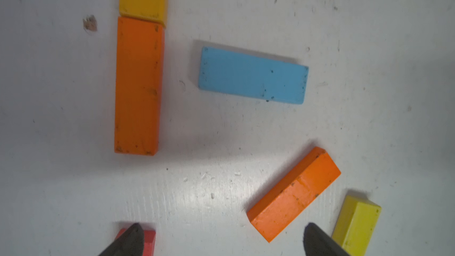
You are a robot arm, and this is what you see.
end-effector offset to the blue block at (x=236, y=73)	Right 2 cm, up 6 cm, forward 8 cm.
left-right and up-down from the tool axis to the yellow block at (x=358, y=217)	Right 13 cm, down 6 cm.
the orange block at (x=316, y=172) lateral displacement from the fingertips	Right 9 cm.
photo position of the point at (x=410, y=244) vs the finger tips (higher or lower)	Lower.
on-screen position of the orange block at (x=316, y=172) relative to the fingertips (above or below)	Above.
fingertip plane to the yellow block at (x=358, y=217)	5 cm.
